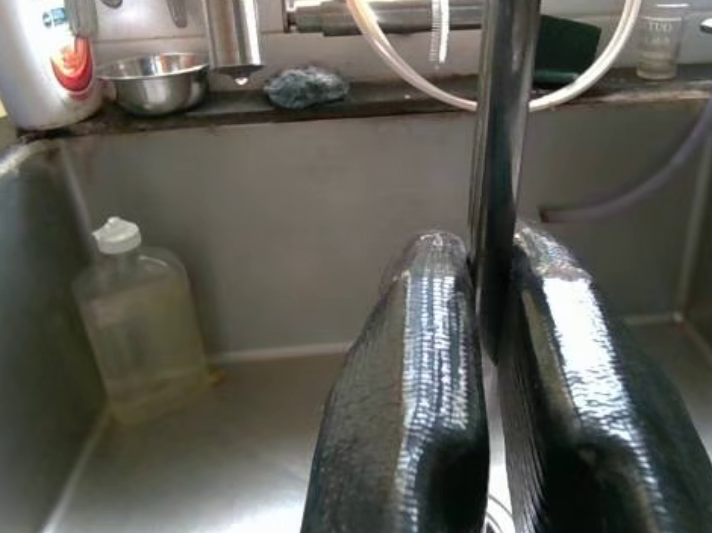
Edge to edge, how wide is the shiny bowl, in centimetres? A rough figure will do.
7 cm
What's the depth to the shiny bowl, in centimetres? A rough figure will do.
45 cm
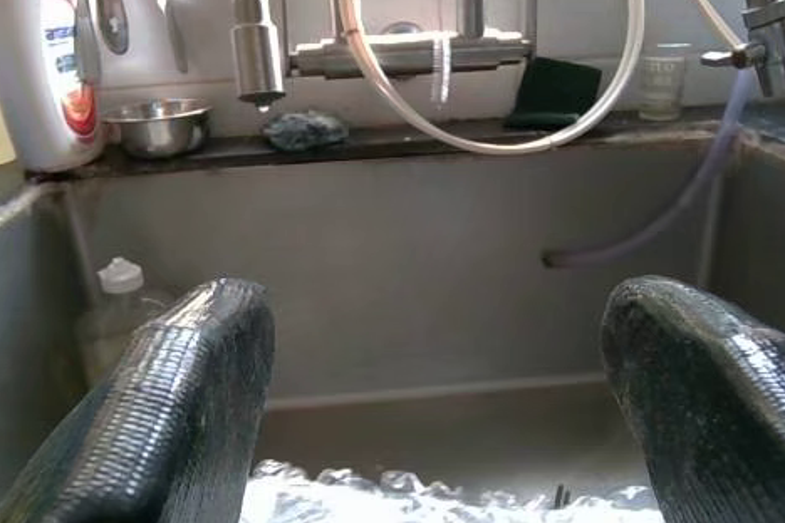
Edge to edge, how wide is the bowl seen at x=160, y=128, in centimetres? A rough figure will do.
7 cm
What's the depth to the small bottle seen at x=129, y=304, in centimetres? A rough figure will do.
50 cm
